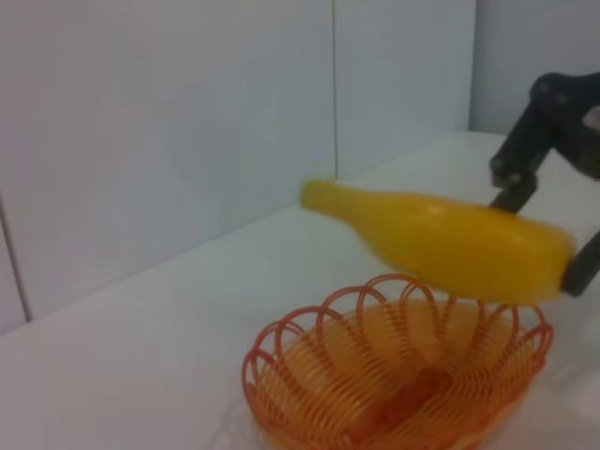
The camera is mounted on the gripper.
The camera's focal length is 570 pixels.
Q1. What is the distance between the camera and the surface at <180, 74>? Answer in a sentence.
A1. Seen from the camera, the surface at <180, 74> lies at a depth of 0.474 meters.

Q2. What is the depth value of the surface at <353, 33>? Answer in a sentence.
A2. The range from the camera to the surface at <353, 33> is 0.647 meters.

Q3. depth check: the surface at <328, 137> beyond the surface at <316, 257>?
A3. Yes

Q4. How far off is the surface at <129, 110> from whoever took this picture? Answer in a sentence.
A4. The surface at <129, 110> has a depth from the camera of 0.446 meters.

